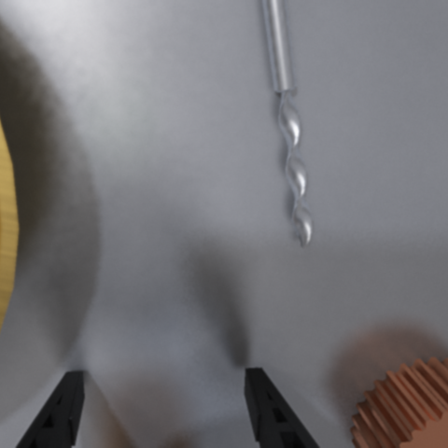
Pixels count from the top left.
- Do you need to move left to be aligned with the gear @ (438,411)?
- No
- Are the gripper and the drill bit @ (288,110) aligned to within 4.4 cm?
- No
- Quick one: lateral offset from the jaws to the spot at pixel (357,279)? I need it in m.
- From here, 0.055 m right.
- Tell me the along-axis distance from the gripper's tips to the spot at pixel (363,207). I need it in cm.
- That'd be 0.9 cm.
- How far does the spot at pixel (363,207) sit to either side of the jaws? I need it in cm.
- It's 5.4 cm right.
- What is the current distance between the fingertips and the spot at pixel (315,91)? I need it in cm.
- Estimated at 8.9 cm.
